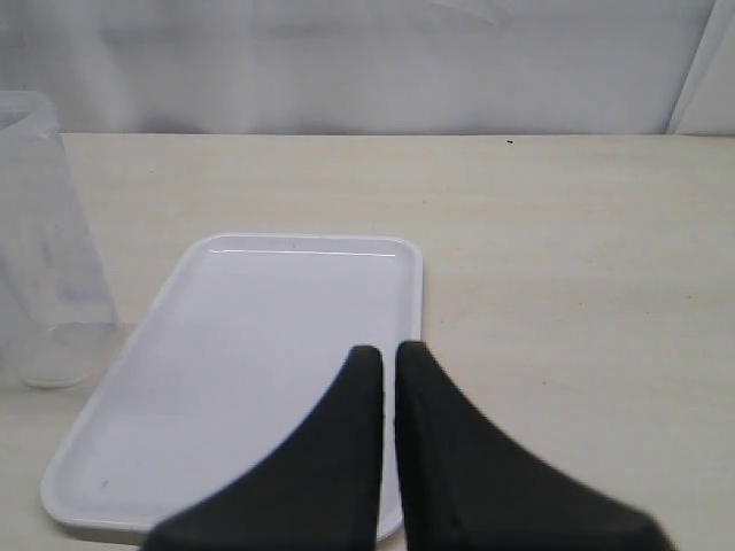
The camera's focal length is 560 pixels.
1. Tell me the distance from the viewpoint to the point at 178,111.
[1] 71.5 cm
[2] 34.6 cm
[1] 71.5 cm
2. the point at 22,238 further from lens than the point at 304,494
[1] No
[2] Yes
[2] Yes
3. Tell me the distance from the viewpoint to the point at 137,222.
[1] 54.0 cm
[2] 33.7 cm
[1] 54.0 cm
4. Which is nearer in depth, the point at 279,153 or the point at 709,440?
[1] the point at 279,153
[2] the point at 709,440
[2] the point at 709,440
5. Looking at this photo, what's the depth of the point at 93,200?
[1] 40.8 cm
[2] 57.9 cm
[2] 57.9 cm
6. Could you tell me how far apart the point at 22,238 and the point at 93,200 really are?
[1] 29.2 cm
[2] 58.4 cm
[1] 29.2 cm
